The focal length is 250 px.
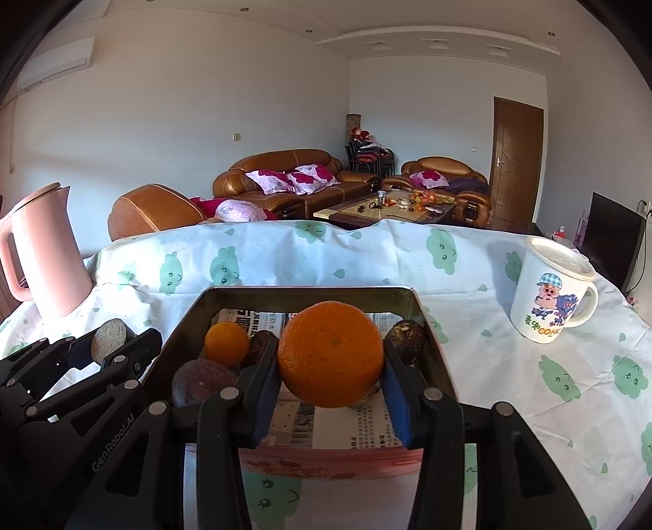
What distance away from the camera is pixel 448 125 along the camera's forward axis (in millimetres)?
3176

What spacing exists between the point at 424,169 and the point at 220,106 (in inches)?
117.13

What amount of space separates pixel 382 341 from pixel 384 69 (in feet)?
16.277

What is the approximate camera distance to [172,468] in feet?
0.149

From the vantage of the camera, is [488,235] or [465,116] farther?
[465,116]

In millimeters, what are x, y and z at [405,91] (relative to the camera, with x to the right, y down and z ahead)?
(1311, -3243, 3234)

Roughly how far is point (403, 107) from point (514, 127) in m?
1.937

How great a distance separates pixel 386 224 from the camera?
32.3 cm

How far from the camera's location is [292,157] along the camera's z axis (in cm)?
288.1

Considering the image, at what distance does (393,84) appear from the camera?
10.712 ft

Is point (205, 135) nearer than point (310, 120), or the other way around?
point (205, 135)

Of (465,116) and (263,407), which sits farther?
(465,116)

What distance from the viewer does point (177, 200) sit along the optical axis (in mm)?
1069

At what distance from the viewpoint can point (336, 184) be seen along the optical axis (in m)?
3.027

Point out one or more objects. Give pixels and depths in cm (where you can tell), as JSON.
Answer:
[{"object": "pink kettle", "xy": [44, 253]}, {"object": "large orange", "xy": [331, 354], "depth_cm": 9.5}, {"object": "white cartoon mug", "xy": [547, 289]}, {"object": "metal tin", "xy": [301, 294], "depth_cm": 22.9}]

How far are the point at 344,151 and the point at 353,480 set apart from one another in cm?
467.3

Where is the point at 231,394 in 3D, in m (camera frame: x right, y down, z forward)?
(-0.032, 0.037, 0.072)

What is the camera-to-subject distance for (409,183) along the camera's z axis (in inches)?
124.32
